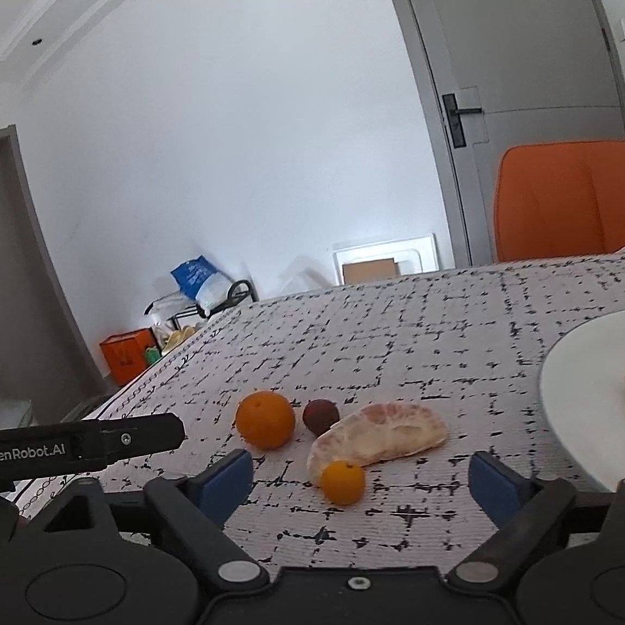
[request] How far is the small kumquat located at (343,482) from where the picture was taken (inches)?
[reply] 8.2 in.
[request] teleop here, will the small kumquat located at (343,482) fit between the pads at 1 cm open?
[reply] No.
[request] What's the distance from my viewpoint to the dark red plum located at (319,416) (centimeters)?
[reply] 27.2 cm.
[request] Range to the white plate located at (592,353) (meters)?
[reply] 0.233 m.
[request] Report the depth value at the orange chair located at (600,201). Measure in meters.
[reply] 0.656 m.
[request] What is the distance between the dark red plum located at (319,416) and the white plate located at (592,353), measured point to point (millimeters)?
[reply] 187 mm.
